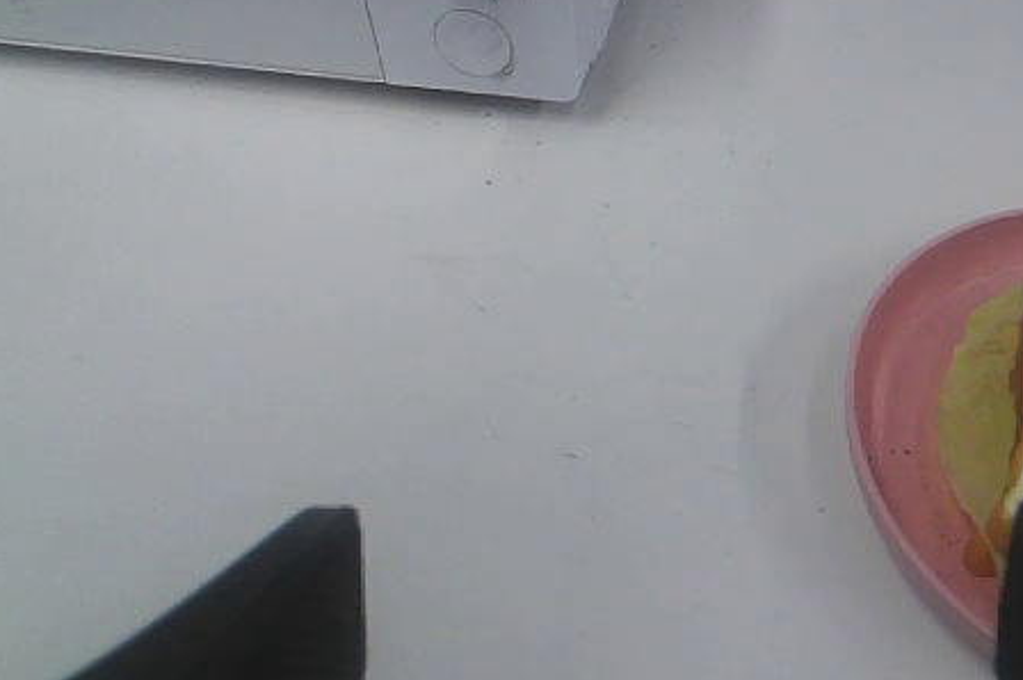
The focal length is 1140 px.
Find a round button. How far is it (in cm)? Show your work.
Location: (471, 42)
Edge pixels: (437, 43), (510, 43)
Size in pixels = 510 - 437 = 73 px
Real size ~ 3.4 cm
Distance from the camera = focal length * real size / size in pixels = 1140 * 3.4 / 73 = 53.1 cm
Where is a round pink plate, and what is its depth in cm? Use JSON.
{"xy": [914, 322], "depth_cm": 44.0}
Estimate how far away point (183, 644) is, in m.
0.09
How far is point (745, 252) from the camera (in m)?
0.49
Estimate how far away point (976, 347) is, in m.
0.42
